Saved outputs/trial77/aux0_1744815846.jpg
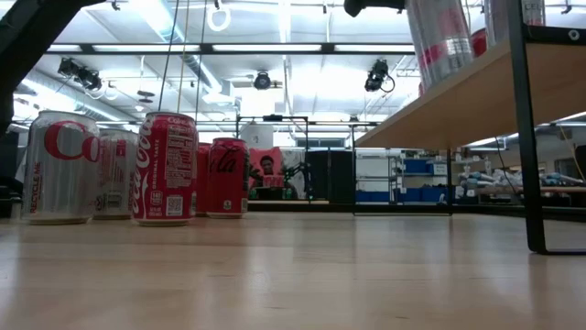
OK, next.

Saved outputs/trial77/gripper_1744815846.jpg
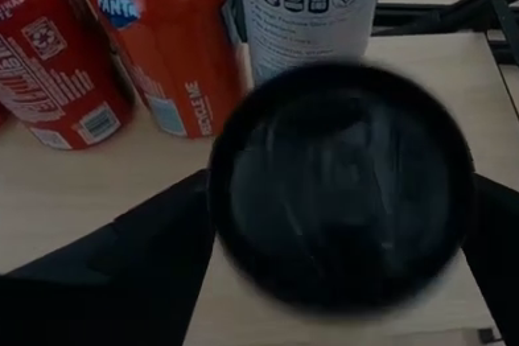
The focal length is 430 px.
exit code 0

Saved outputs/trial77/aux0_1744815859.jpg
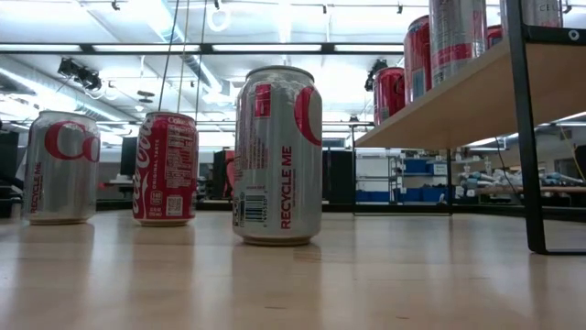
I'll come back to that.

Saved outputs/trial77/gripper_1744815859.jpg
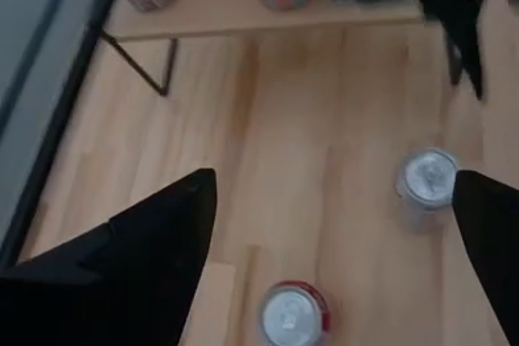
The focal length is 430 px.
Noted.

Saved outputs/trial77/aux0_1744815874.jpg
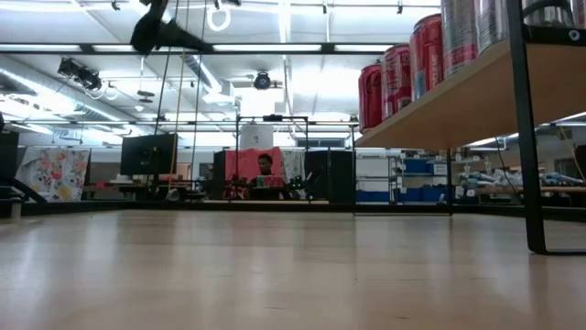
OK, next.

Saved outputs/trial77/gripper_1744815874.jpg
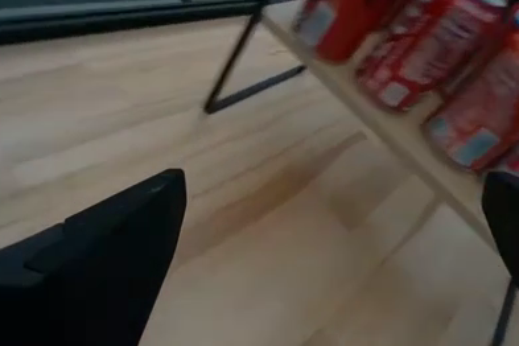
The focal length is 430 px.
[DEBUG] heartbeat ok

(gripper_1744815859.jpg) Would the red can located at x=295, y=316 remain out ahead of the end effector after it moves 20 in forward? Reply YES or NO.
NO
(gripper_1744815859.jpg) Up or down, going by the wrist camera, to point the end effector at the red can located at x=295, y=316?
down
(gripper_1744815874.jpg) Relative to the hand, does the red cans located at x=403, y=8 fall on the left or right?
right
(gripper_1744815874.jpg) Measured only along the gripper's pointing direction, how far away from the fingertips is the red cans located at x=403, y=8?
10.3 in
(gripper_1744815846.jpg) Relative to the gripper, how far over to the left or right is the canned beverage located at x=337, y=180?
0.1 in left
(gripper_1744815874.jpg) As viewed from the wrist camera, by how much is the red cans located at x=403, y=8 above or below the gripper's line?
0.8 in up
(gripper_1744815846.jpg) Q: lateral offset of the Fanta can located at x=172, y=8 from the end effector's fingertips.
2.5 in left
